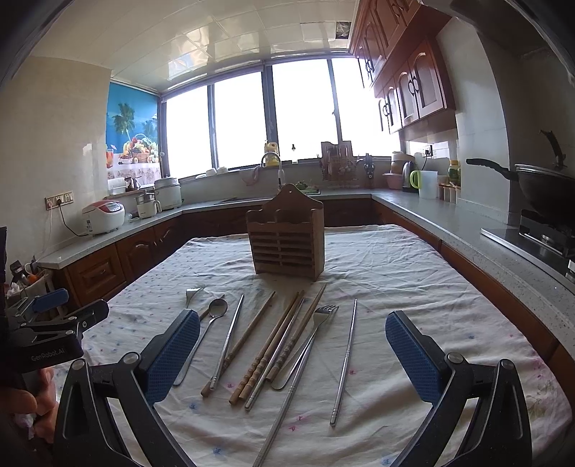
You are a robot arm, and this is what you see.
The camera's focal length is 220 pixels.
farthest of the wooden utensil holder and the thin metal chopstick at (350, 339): The wooden utensil holder.
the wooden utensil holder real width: 15.7 cm.
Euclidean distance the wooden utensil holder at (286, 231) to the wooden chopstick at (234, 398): 30.6 cm.
